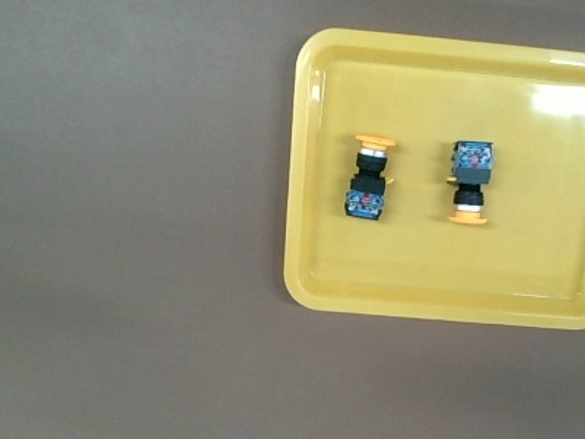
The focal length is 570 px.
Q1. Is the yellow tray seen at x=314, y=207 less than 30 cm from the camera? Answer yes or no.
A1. No

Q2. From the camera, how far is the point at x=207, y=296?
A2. 59.4 cm

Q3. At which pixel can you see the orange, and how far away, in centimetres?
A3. Orange not visible

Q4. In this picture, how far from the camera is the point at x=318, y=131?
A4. 55.8 cm

